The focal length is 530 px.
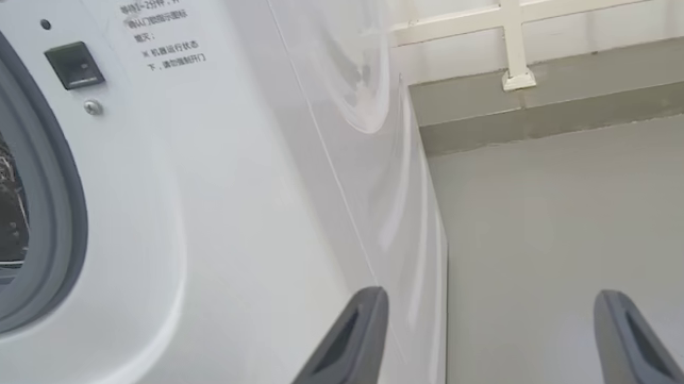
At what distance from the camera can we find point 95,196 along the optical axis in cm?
34.7

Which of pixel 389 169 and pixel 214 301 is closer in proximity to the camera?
pixel 214 301

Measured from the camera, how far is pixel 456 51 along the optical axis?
1121 mm

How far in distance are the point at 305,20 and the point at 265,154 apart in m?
0.106

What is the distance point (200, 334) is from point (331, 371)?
315mm

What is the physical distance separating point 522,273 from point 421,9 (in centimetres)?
60.3

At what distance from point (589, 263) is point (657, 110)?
1.464ft

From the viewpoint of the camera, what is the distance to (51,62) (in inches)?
11.85

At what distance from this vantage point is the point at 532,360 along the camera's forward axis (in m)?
0.580

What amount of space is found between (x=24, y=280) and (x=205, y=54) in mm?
229

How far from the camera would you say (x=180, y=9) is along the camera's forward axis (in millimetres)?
255

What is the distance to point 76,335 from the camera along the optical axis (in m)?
0.422

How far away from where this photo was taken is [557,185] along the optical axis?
2.810ft

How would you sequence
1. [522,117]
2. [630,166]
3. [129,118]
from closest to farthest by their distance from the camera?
[129,118], [630,166], [522,117]

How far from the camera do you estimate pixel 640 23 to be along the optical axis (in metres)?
1.061

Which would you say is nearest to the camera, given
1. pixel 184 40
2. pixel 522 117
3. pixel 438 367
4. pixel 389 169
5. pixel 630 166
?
pixel 184 40

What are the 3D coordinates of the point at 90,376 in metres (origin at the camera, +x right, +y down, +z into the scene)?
(-0.187, 0.141, 0.444)

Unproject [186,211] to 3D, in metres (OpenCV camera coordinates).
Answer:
(-0.083, 0.011, 0.318)

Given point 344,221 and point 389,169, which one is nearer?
point 344,221

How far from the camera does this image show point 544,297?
656 mm

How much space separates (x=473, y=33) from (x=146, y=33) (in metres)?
0.943

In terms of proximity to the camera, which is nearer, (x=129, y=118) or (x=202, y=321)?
(x=129, y=118)

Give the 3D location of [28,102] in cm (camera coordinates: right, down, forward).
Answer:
(-15.9, -4.6, 31.7)
